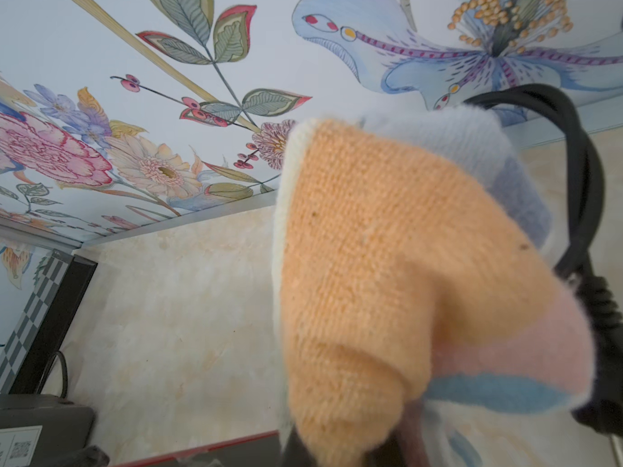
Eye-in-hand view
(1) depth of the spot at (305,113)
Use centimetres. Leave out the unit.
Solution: 24.7
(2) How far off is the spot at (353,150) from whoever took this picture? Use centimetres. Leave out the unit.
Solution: 6.1
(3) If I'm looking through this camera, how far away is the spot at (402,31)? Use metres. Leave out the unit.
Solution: 0.173
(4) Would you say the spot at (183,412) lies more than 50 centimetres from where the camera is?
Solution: no
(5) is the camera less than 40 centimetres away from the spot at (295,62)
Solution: yes
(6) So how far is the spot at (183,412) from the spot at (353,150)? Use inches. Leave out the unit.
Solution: 13.3
